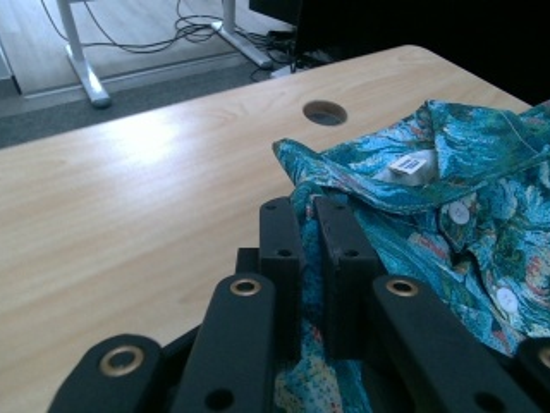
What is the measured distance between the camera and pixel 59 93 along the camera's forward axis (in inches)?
57.33

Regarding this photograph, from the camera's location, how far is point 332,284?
8.3 cm

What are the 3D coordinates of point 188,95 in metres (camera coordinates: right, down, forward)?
(-0.362, -0.462, 1.547)

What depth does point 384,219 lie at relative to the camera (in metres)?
0.174

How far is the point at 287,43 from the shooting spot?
189.0cm

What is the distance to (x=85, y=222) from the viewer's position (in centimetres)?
27.5

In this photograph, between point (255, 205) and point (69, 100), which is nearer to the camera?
point (255, 205)

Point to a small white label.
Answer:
(411,164)

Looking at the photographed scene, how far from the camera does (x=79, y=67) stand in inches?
60.16

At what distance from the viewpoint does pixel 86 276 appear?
0.805 feet

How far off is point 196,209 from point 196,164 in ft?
0.177

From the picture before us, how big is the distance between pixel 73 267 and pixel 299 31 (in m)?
1.422

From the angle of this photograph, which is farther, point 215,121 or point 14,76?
point 14,76

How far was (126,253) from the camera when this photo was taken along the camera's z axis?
260 mm

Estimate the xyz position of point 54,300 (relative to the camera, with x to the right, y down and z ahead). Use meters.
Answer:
(-0.139, 0.059, 0.231)

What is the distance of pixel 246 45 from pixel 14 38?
1.092m

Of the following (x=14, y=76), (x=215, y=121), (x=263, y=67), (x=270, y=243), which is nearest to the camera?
(x=270, y=243)

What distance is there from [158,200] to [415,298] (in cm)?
25.8
